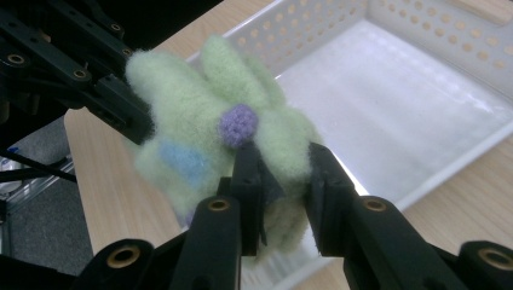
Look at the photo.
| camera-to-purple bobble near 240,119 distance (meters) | 0.09 |
